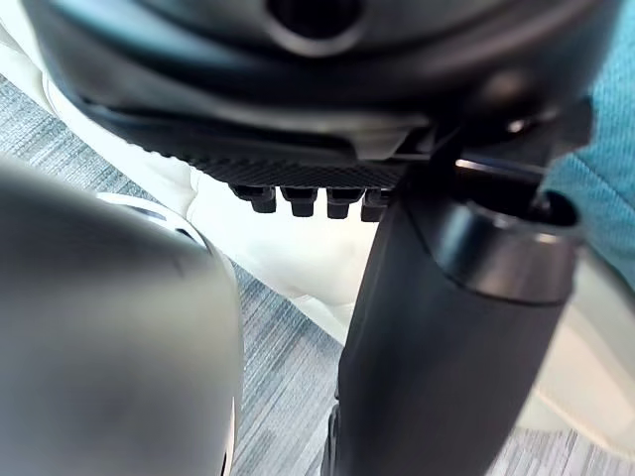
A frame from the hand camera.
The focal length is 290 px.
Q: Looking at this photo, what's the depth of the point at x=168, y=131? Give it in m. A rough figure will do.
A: I'd estimate 0.05 m.
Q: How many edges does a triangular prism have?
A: Nine
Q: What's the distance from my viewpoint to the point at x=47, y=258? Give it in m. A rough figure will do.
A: The camera is 0.07 m from the point at x=47, y=258.
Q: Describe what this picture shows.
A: A close-up view past black gripper parts shows a smooth silvery object on the left, puffy white material behind, a bit of blue fabric at the upper right, and a grey streaked floor.
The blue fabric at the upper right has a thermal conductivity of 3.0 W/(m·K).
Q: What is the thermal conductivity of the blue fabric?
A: 3.0 W/(m·K)
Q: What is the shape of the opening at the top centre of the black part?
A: Round
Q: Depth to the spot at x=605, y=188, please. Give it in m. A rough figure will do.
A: The depth is 0.16 m.
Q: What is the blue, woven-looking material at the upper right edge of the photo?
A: Fabric
